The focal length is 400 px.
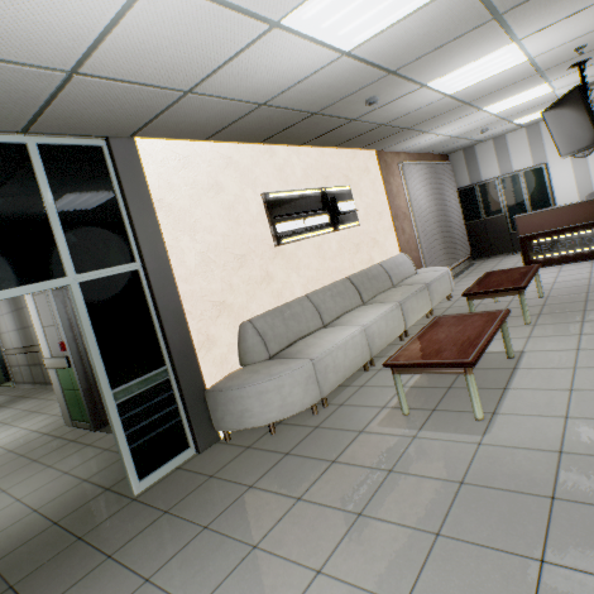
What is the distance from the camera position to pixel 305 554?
248 centimetres

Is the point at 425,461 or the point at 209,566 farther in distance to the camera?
the point at 425,461

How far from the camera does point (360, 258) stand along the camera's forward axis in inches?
292

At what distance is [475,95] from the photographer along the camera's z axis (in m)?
6.29

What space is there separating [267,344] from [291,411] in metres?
0.89

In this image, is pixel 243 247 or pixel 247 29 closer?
pixel 247 29

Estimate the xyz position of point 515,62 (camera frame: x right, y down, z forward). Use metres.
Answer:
(2.69, -2.93, 5.21)

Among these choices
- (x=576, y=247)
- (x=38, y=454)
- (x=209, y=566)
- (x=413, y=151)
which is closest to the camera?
(x=209, y=566)

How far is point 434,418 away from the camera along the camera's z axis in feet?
12.3

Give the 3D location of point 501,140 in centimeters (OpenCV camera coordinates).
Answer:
(566, -440, 1174)

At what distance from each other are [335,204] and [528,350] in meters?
3.49

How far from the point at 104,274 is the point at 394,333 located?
404cm

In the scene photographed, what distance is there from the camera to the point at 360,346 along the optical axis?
518 cm

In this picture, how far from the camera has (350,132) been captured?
6315mm

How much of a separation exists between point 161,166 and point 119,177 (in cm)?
56

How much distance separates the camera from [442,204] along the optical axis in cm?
1109

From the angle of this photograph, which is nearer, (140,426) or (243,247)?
(140,426)

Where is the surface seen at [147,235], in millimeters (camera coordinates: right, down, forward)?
(-1518, -622, 3939)

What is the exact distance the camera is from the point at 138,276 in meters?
3.92

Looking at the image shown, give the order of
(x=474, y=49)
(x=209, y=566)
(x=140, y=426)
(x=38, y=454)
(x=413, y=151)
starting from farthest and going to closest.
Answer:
(x=413, y=151), (x=38, y=454), (x=474, y=49), (x=140, y=426), (x=209, y=566)

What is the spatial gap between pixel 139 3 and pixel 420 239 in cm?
831

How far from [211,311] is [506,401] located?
9.82 ft

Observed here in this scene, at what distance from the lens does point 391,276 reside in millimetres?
7613
